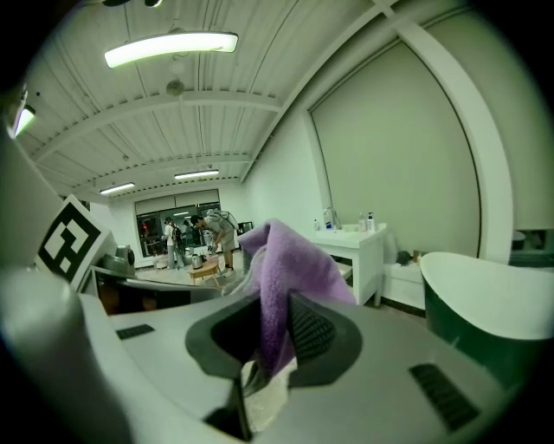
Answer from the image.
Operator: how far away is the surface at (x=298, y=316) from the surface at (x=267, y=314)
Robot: About 25 mm.
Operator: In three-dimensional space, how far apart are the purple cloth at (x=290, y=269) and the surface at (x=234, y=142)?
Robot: Roughly 3361 mm.
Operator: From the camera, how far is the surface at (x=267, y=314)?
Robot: It's about 90 mm away.
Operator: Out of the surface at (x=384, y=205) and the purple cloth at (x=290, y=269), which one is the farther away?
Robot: The surface at (x=384, y=205) is deeper.
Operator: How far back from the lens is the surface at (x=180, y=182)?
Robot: Around 4036 mm.
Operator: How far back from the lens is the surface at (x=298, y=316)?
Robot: Depth: 81 mm.
